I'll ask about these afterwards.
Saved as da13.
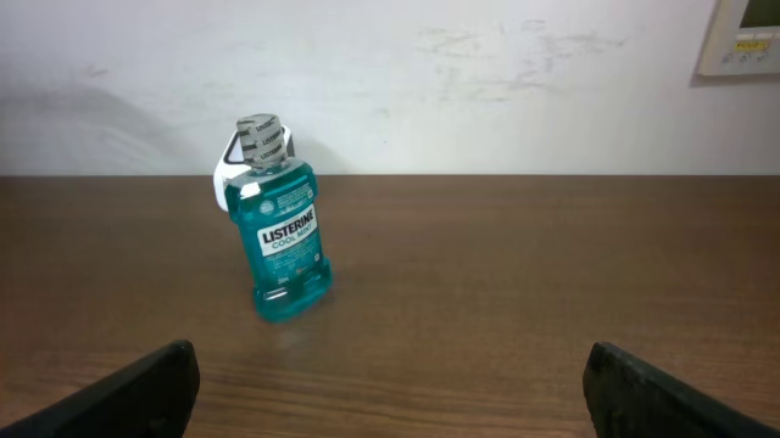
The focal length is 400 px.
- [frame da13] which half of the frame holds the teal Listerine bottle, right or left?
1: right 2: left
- 2
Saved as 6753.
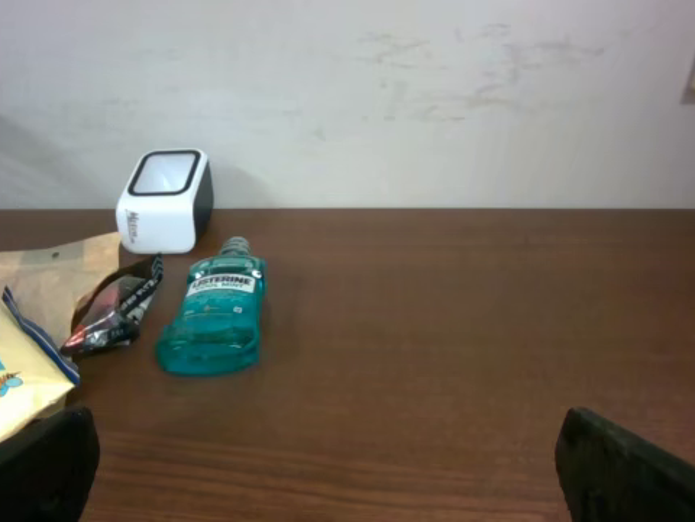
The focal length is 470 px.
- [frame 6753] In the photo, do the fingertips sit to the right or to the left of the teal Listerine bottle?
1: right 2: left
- 1
